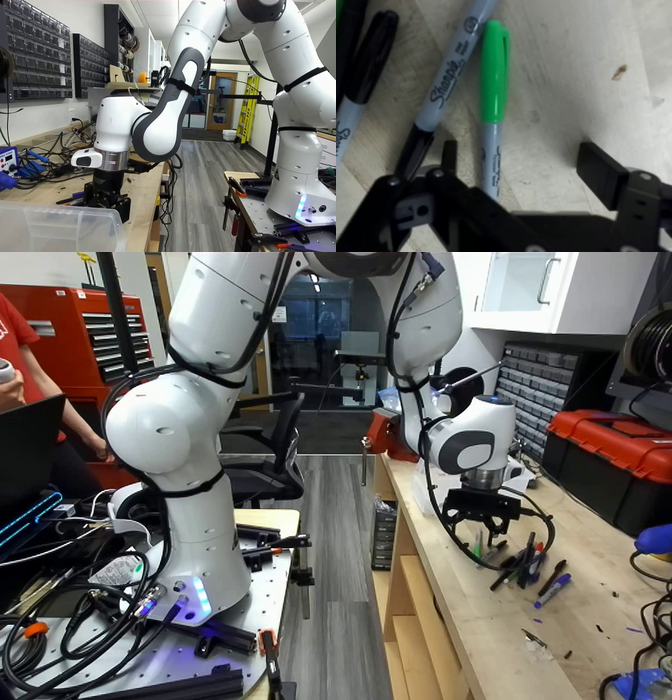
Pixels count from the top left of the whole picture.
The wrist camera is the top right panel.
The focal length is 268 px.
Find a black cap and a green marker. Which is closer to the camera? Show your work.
Black cap: pixel (416, 151), depth ≈ 15.4 cm
Green marker: pixel (494, 74), depth ≈ 13.0 cm
Depths: 13.0 < 15.4
Closer to the camera: green marker
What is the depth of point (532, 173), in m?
0.171
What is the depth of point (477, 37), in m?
0.127
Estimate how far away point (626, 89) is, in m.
0.143
